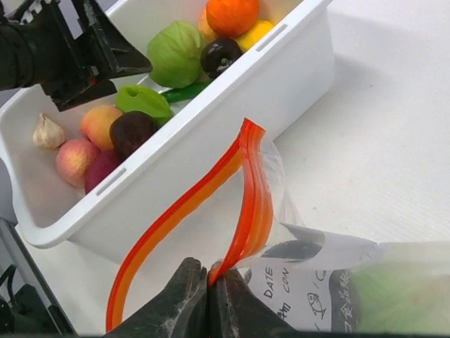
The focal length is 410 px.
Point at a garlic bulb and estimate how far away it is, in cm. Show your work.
Location: (47, 135)
Edge pixels: (36, 126), (59, 145)
Apparent size = √((59 - 36)² + (145 - 126)²) = 30 px
True size ≈ 4.1 cm
Distance from the camera = focal length × true size / apparent size = 410 × 4.1 / 30 = 56.0 cm
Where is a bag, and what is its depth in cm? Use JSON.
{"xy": [399, 290], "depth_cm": 35.3}
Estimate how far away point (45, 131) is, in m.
0.58
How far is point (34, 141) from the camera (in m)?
0.58
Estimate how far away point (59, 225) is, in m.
0.39
